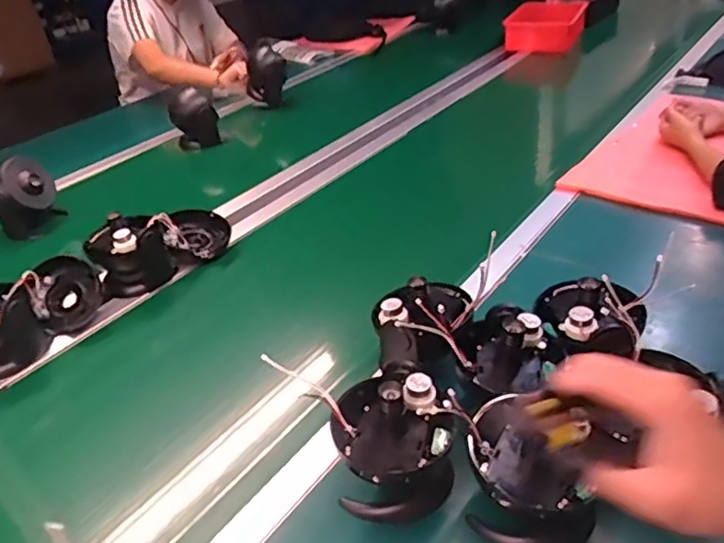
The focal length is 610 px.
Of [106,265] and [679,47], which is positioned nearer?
[106,265]

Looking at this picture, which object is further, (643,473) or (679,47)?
(679,47)

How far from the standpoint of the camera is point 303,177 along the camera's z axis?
1.589 m

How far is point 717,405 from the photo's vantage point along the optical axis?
508mm

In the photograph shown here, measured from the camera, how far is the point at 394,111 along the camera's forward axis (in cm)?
153.2

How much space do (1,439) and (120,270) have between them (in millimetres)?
290

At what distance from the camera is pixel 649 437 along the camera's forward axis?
0.343 meters

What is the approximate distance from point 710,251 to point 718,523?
0.556 meters

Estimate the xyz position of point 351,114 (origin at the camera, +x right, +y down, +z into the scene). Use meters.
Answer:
(-0.032, -0.490, 1.908)

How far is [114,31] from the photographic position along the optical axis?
1740 mm

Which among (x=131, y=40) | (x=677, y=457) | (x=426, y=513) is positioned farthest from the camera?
(x=131, y=40)

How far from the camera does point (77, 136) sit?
7.161 feet

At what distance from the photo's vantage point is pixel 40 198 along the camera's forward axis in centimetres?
110.9

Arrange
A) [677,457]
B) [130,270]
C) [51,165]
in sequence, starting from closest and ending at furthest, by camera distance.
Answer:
[677,457] → [130,270] → [51,165]

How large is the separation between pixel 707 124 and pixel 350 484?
792mm

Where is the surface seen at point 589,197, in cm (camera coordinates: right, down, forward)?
(35.8, -11.7, 96.6)

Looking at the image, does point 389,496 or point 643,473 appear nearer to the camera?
point 643,473

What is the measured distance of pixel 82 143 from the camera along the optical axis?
86.51 inches

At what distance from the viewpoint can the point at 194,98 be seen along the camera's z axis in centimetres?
133.1

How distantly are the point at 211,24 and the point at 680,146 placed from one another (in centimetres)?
145.7

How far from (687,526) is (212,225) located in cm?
84.0

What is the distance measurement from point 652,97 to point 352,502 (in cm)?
90.0

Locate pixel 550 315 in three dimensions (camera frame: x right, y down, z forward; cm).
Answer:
(20.8, 4.8, 67.6)
